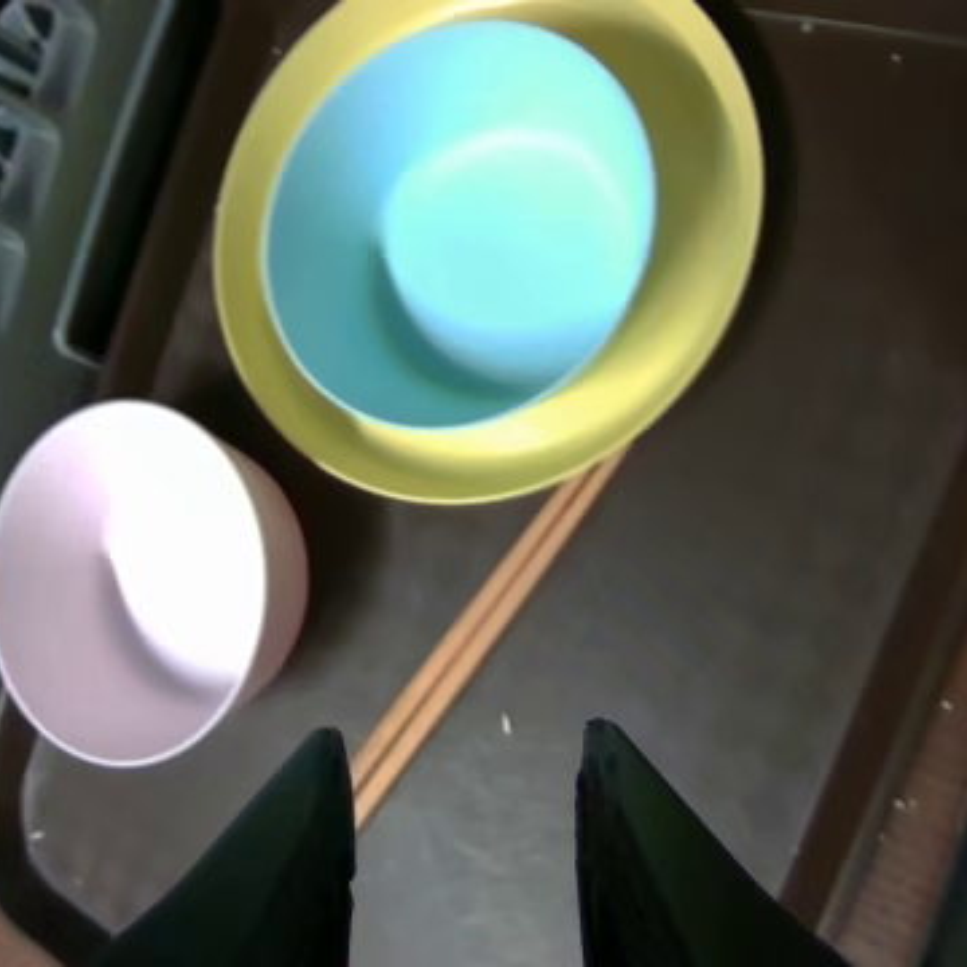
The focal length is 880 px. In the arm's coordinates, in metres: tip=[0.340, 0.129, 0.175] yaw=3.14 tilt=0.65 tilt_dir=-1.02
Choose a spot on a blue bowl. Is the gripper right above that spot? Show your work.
Blue bowl: pixel (463, 213)
Going straight down, the gripper lands at: (671, 657)
Offset right in the picture: about -0.065 m
Offset up in the picture: about 0.147 m
Picture right, in the arm's axes = (cos(yaw), sin(yaw)) = (cos(3.14), sin(3.14)) = (-1.000, 0.002)
Picture up, in the arm's axes = (-sin(yaw), cos(yaw)) = (-0.002, -1.000)
Move = offset right * picture right + offset up * picture up = -0.065 * (-1.000, 0.002) + 0.147 * (-0.002, -1.000) = (0.065, -0.147) m
Goal = tip + move = (0.340, 0.129) + (0.065, -0.147) = (0.405, -0.018) m
Length of the move = sqrt(0.065^2 + (-0.147)^2) = 0.161 m
Lined up (within 0.02 m)? 0.161 >= 0.02, so no
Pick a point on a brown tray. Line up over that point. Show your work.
Brown tray: pixel (742, 619)
Going straight down, the gripper lands at: (671, 657)
Offset right in the picture: about 0.021 m
Offset up in the picture: about 0.012 m
Picture right, in the arm's axes = (cos(yaw), sin(yaw)) = (cos(3.14), sin(3.14)) = (-1.000, 0.002)
Picture up, in the arm's axes = (-sin(yaw), cos(yaw)) = (-0.002, -1.000)
Move = offset right * picture right + offset up * picture up = 0.021 * (-1.000, 0.002) + 0.012 * (-0.002, -1.000) = (-0.021, -0.012) m
Goal = tip + move = (0.340, 0.129) + (-0.021, -0.012) = (0.319, 0.117) m
Length of the move = sqrt((-0.021)^2 + (-0.012)^2) = 0.024 m
Lined up already (within 0.02 m)? 0.024 >= 0.02, so no
